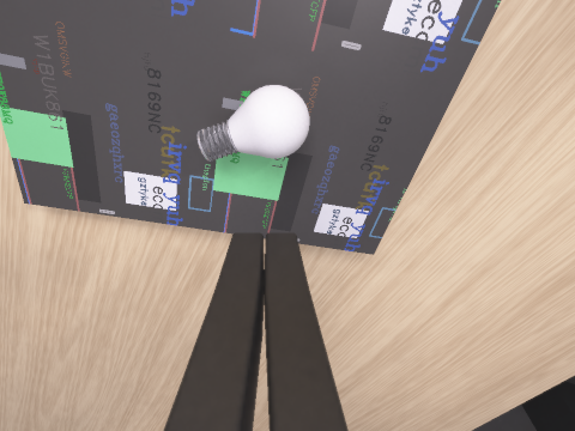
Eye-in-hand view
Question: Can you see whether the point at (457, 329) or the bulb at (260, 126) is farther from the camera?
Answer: The point at (457, 329).

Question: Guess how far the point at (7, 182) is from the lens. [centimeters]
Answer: 17.5 cm.

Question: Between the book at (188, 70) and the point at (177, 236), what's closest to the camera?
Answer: The book at (188, 70).

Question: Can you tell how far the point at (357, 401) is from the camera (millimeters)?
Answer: 331 mm.

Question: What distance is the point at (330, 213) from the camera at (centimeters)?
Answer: 18.0 cm.

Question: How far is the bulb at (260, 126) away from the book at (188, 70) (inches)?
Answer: 1.7 in.

